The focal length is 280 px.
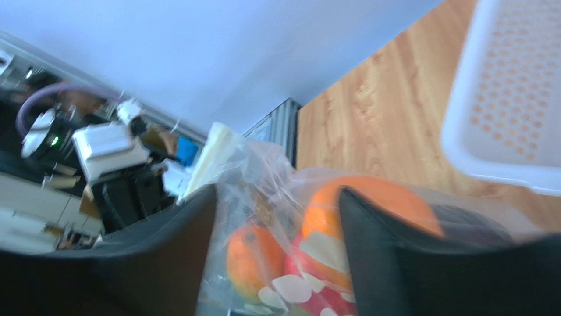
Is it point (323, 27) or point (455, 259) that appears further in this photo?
point (323, 27)

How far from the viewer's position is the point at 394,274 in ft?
0.246

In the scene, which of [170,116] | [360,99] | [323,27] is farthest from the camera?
[170,116]

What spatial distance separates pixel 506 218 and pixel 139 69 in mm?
754

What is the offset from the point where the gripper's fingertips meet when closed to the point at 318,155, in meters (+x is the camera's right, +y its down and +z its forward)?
(0.078, -0.021, 0.370)

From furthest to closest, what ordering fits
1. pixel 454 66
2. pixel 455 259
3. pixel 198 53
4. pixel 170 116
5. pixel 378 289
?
1. pixel 170 116
2. pixel 198 53
3. pixel 454 66
4. pixel 378 289
5. pixel 455 259

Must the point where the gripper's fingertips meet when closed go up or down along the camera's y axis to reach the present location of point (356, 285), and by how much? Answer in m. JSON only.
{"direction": "down", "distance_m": 0.034}

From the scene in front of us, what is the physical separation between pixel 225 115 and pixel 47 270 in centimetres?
77.2

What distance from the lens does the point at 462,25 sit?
388 millimetres

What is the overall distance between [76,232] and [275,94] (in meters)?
4.037

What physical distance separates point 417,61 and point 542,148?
0.226 meters

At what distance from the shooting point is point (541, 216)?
237 millimetres

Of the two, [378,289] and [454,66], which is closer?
[378,289]

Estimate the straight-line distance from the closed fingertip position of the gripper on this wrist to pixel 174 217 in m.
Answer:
0.062

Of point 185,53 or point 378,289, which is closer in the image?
point 378,289

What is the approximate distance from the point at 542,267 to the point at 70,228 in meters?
4.537

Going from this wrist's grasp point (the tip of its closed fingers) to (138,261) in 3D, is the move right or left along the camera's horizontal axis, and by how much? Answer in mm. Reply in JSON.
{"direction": "left", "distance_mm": 33}

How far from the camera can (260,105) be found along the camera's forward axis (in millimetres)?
752

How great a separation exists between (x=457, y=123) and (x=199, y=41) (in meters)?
0.552

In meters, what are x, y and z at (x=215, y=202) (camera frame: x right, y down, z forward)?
(-0.031, 0.023, 0.144)

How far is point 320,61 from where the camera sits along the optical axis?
618 millimetres

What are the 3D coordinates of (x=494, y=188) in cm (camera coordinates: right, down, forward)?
(21.2, 3.1, 27.3)

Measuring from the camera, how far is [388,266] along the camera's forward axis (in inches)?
3.15

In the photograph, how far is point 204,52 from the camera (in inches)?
25.04

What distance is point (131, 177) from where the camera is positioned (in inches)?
11.53

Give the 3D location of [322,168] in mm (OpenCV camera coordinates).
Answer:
(81, 20, 495)

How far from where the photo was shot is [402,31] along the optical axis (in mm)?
482
